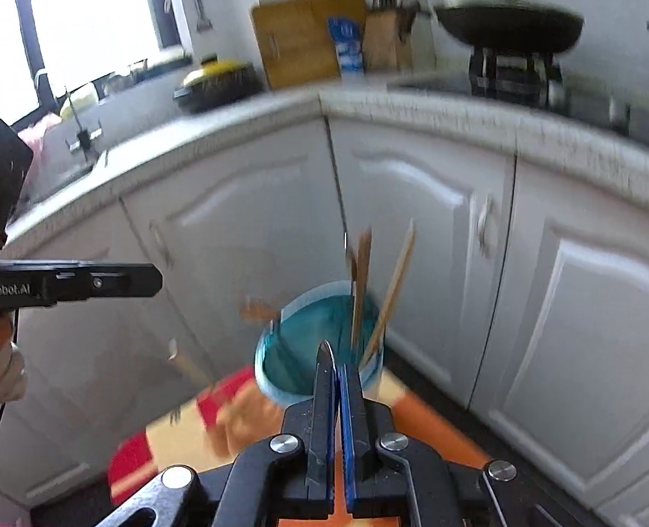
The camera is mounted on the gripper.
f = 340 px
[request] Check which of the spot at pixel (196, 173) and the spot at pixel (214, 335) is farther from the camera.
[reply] Looks like the spot at pixel (214, 335).
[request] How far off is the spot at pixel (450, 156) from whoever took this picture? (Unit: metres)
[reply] That's 0.496 metres.
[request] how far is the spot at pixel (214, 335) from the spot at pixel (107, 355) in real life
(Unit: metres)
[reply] Approximately 0.276 metres.
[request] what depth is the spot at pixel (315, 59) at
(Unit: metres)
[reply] 0.894 metres or so.
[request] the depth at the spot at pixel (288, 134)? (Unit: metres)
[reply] About 0.694 metres.
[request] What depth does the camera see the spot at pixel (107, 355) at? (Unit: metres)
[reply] Looks like 0.650 metres.
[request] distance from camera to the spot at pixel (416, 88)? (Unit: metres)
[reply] Its depth is about 0.565 metres.
